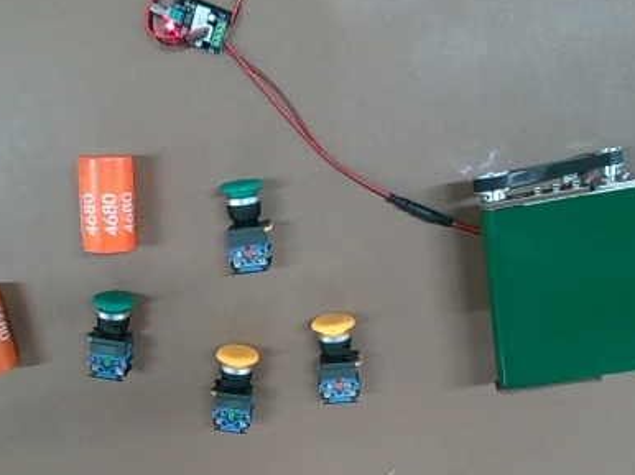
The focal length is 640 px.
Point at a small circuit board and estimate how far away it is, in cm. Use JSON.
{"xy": [199, 20], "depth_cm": 52.0}
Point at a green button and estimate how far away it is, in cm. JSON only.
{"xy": [115, 303], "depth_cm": 57.4}
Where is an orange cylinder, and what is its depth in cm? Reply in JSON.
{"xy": [107, 230], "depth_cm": 54.1}
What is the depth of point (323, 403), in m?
0.61
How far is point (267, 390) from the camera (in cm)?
61.4
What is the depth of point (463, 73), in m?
0.53
